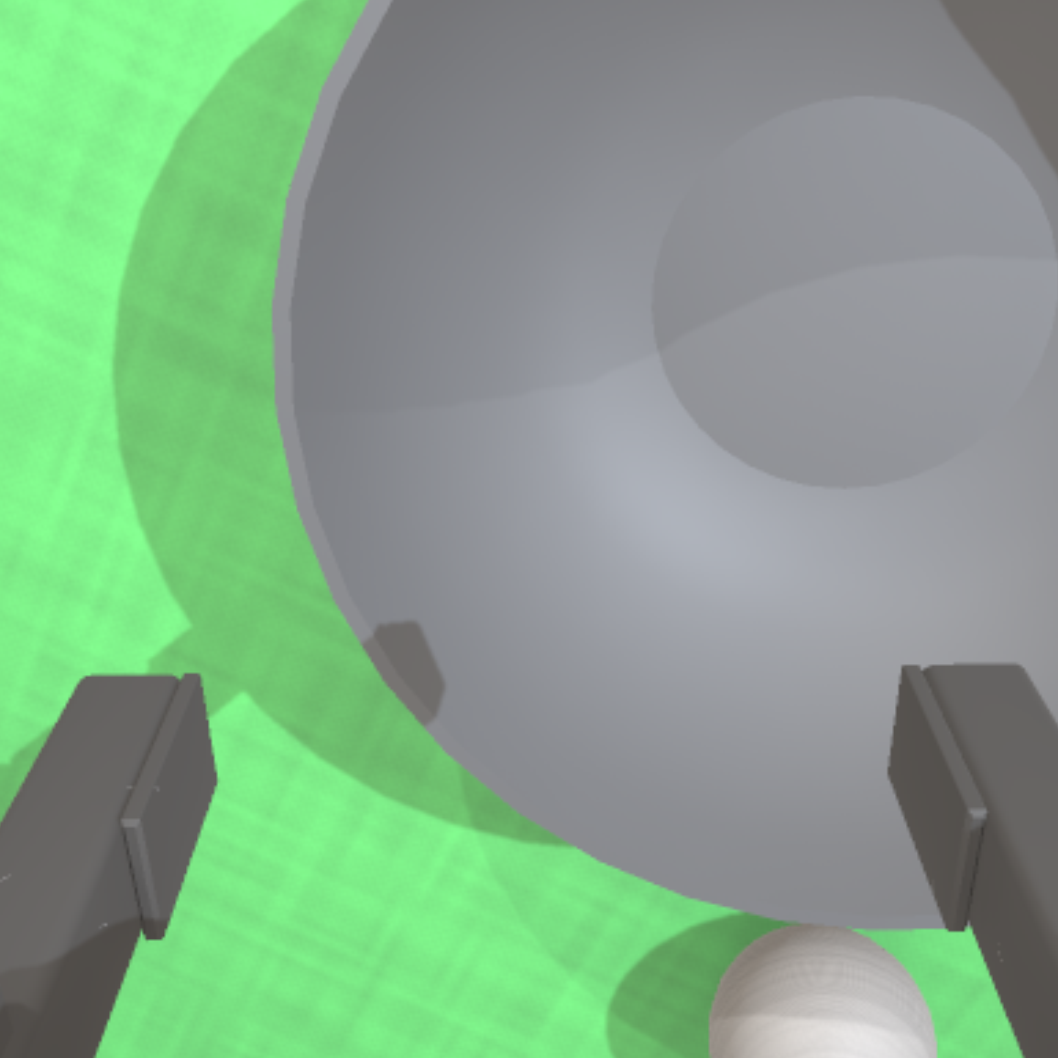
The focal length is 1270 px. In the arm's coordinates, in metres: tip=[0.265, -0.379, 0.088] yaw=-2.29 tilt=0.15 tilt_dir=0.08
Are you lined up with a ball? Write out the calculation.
Ball: pixel (823, 1037)
Going straight down, the gripper lands at: (624, 337)
Offset right in the picture ~ 0.045 m
Offset up in the picture ~ -0.144 m
Picture right, in the arm's axes = (cos(yaw), sin(yaw)) = (cos(-2.29), sin(-2.29)) = (-0.659, -0.752)
Picture up, in the arm's axes = (-sin(yaw), cos(yaw)) = (0.752, -0.659)
Move = offset right * picture right + offset up * picture up = 0.045 * (-0.659, -0.752) + (-0.144) * (0.752, -0.659) = (-0.138, 0.061) m
Goal = tip + move = (0.265, -0.379) + (-0.138, 0.061) = (0.127, -0.318) m
Distance to move = sqrt((-0.138)**2 + 0.061**2) = 0.151 m
Lined up (within 0.02 m)? 0.151 >= 0.02, so no
